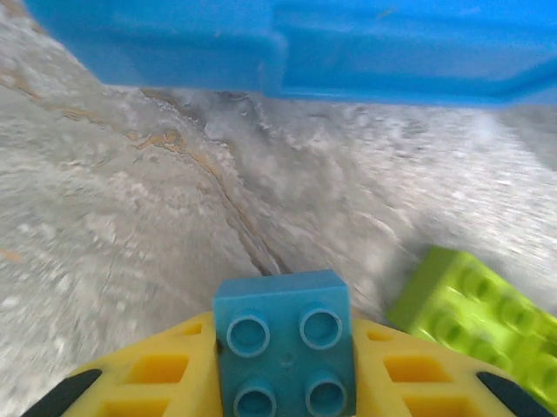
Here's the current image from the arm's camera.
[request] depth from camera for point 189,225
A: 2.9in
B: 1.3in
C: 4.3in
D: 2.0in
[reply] C
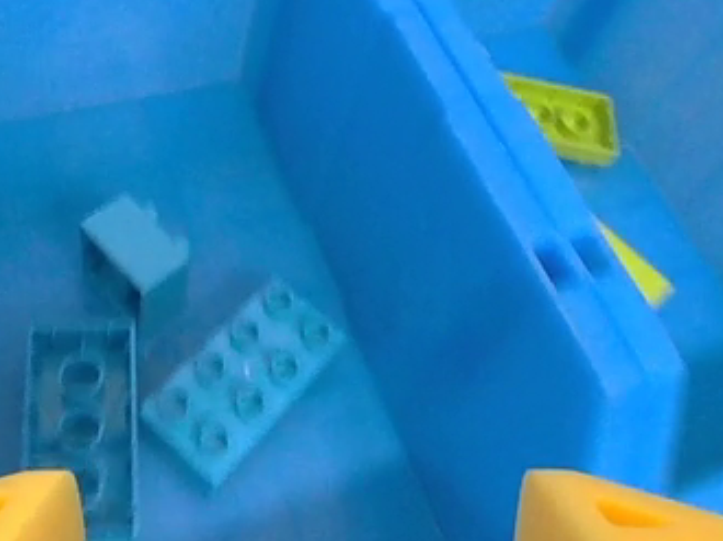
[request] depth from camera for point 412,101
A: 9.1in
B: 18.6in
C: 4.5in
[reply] A
